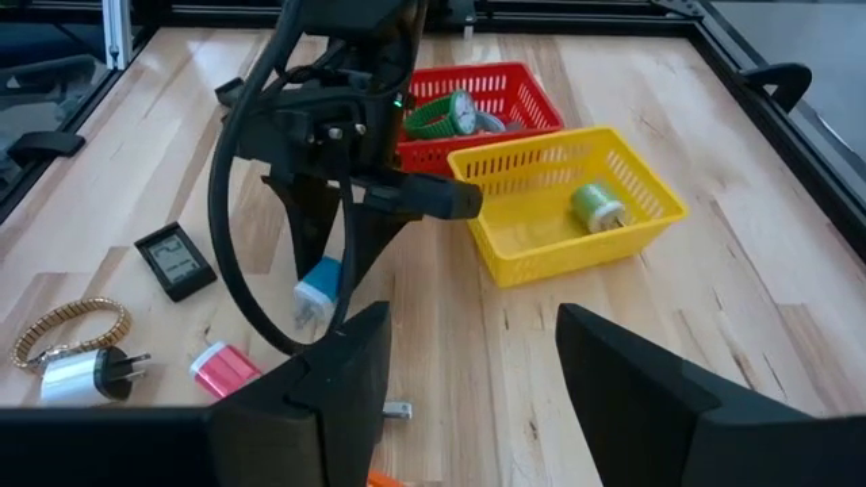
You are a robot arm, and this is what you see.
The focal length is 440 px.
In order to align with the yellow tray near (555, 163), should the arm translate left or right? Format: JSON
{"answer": "right"}

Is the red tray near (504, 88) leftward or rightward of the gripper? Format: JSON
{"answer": "right"}

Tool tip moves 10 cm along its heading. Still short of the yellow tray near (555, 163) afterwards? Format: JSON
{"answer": true}

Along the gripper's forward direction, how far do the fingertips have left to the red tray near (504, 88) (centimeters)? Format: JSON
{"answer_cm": 38.8}

